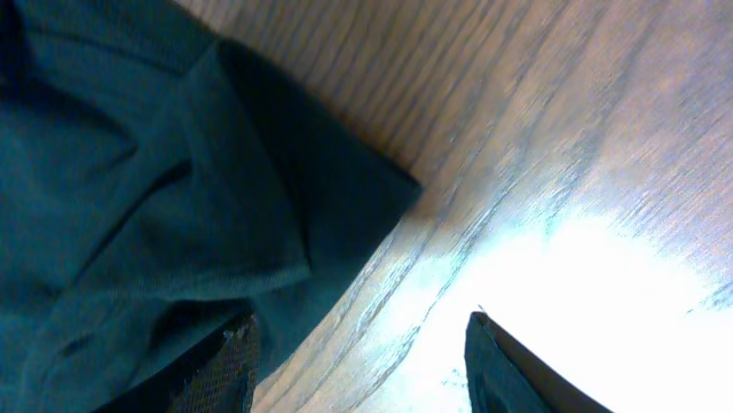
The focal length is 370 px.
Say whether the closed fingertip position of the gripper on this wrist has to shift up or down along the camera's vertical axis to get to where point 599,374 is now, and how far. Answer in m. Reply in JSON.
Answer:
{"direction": "down", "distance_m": 0.023}

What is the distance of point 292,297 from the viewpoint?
14.0 centimetres

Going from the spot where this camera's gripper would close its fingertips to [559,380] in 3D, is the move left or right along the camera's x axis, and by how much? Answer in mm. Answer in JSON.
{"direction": "right", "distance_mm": 33}

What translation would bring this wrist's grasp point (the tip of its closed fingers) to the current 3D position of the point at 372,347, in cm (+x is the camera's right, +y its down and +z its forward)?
(0.4, 2.0, 4.7)

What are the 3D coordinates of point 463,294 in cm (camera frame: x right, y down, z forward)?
(3.5, 3.1, 13.0)

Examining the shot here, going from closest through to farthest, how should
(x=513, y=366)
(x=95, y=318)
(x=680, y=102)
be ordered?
(x=513, y=366)
(x=680, y=102)
(x=95, y=318)

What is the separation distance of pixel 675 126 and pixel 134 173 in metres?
0.182

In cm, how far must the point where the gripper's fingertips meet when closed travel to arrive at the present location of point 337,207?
5.1

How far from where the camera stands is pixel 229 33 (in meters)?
0.127

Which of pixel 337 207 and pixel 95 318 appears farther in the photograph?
pixel 95 318

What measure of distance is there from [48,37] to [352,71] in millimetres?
119

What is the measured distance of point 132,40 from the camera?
5.30 inches

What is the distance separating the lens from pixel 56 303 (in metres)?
0.164

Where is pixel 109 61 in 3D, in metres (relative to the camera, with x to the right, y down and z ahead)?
(-0.095, -0.054, 0.138)

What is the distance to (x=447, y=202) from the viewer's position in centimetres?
12.5

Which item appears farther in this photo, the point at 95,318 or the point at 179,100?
the point at 95,318

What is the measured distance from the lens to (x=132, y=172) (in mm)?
142

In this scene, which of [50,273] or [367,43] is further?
[50,273]

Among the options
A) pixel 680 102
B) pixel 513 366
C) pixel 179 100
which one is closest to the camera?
pixel 513 366

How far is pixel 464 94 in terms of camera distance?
0.381 feet

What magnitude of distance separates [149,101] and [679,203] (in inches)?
7.13

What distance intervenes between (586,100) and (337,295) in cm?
10.4

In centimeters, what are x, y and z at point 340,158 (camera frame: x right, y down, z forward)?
(-0.8, -1.6, 12.8)

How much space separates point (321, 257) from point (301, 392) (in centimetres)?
6.2

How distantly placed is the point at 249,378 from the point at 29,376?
0.161m

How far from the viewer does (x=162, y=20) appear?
5.14 inches

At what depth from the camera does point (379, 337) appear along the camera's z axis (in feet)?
0.462
